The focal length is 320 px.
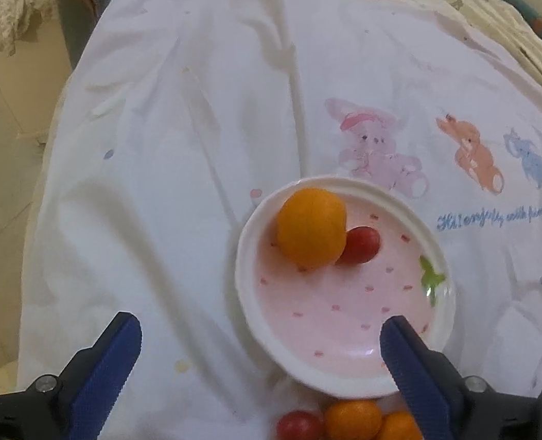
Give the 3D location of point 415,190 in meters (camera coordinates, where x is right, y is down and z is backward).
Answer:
(0.163, -0.035, -0.332)

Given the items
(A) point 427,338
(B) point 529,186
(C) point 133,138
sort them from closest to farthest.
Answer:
1. (A) point 427,338
2. (C) point 133,138
3. (B) point 529,186

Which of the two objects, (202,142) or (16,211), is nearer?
(202,142)

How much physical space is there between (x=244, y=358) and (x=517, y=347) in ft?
0.968

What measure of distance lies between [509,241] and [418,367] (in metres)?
0.358

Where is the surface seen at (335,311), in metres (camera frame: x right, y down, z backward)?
(0.054, 0.075, -0.254)

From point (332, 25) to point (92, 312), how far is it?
1.851 ft

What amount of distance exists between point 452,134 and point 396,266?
24.6 cm

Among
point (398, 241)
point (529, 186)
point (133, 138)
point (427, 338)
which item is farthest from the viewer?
point (529, 186)

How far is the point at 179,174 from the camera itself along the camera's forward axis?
271 millimetres

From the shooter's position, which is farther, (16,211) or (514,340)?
(16,211)

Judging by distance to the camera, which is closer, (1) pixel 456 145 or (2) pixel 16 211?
(1) pixel 456 145

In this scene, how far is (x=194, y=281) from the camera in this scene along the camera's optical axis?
0.224 metres

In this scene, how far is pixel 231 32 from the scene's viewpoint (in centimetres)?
41.5

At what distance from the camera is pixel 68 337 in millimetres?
186

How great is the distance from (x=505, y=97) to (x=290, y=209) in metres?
0.617

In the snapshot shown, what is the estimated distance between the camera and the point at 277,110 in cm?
34.3

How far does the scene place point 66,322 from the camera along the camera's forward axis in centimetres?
19.2

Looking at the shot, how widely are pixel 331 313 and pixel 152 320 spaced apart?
0.465ft

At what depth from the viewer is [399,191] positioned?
0.327 m

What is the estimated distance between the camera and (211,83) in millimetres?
345

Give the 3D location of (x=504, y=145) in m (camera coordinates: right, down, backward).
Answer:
(0.385, -0.125, -0.410)

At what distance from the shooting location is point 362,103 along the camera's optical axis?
1.279 feet
